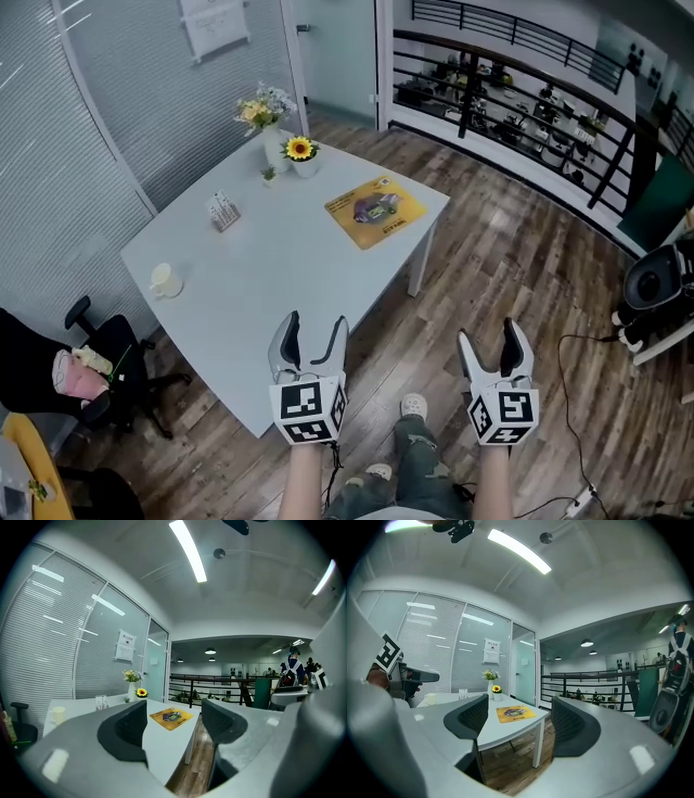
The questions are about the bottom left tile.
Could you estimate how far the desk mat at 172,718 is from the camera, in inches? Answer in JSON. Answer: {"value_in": 21.5}
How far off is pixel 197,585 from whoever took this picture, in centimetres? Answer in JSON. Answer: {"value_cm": 181.5}
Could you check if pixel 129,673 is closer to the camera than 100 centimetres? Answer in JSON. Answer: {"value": true}
